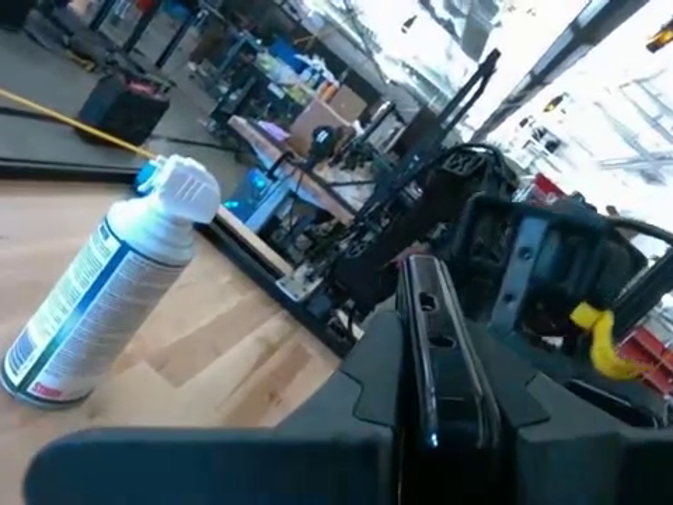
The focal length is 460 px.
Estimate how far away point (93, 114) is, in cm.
243.3
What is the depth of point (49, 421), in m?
0.338
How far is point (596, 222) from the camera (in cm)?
20.0
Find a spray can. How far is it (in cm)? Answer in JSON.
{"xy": [135, 257], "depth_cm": 30.8}
